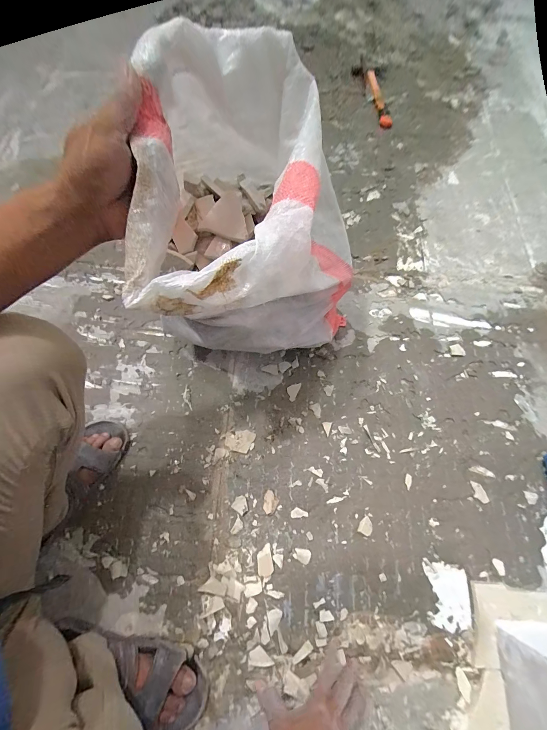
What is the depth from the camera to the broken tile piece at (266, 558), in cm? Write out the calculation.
Edges: (265, 544), (269, 577)
Real size across the view: about 6.1 cm
Size in the image = sqrt((269 - 265)^2 + (577 - 544)^2) = 33 px
Focal length: about 290 px
Distance from the camera = focal length * real size / size in the image = 290 * 6.1 / 33 = 53.6 cm
